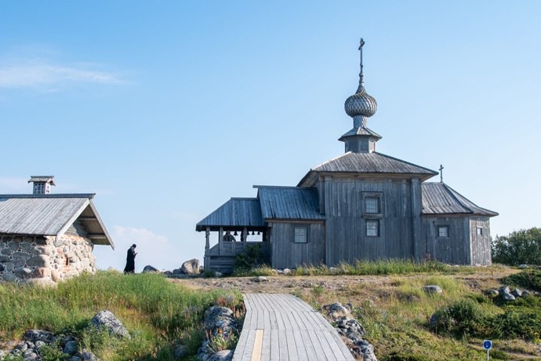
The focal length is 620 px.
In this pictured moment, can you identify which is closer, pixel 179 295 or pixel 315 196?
pixel 179 295

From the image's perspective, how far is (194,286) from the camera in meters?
22.6

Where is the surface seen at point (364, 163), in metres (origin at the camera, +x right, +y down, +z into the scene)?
(4.78, -0.84, 32.41)

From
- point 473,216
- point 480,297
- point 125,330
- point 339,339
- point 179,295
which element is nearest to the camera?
point 339,339

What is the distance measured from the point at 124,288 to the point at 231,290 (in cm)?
335

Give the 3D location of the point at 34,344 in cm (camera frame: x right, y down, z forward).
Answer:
(-575, 402, 1472)

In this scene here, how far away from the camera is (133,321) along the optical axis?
1601 cm

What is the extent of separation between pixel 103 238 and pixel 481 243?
63.1 ft

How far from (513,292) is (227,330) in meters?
13.2

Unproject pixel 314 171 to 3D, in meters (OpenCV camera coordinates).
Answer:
(2.12, -0.42, 30.98)

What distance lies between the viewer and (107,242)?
25.3 metres

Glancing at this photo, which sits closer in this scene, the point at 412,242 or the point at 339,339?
the point at 339,339

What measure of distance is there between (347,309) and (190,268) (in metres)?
18.1

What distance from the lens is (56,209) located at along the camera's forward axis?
69.6 feet

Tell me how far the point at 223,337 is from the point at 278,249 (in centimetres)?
1832

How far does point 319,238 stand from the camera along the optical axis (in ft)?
101

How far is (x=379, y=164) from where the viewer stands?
32.5m

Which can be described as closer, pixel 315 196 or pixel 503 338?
pixel 503 338

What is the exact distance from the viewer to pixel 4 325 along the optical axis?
616 inches

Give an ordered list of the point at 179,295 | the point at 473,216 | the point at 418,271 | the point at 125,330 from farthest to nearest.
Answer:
the point at 473,216, the point at 418,271, the point at 179,295, the point at 125,330

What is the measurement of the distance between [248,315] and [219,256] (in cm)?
1682

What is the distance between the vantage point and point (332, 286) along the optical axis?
70.7ft

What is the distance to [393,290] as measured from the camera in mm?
20803
